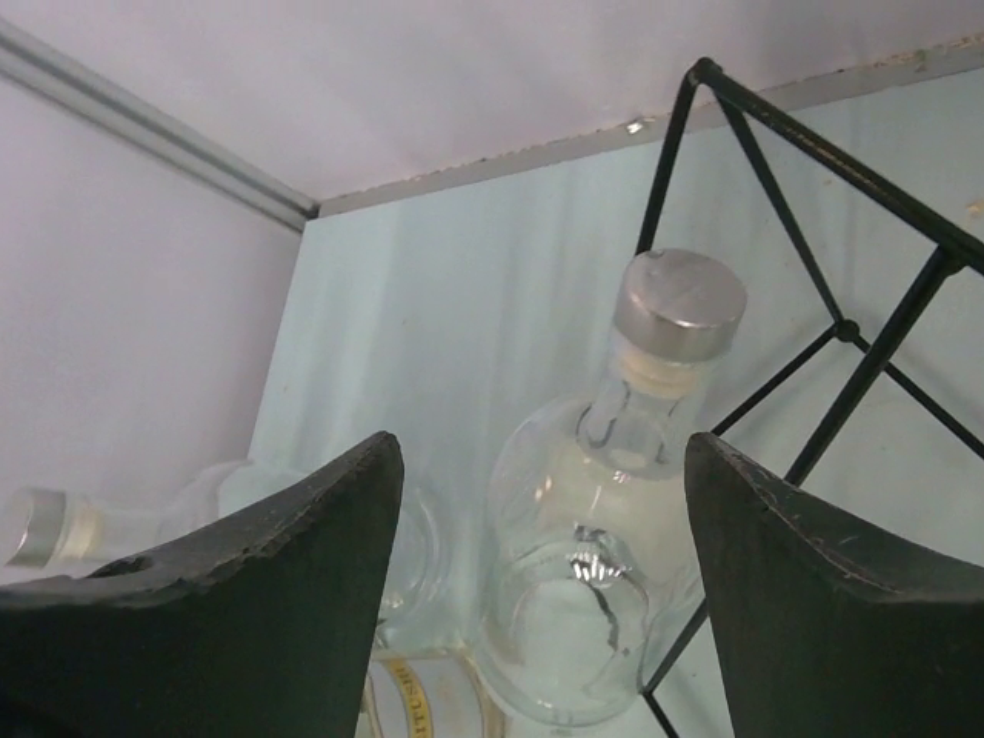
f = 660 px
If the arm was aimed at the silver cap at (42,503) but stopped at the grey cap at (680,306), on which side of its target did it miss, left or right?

right

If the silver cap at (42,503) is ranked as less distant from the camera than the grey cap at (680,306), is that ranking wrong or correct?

wrong

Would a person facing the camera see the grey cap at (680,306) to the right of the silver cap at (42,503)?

no

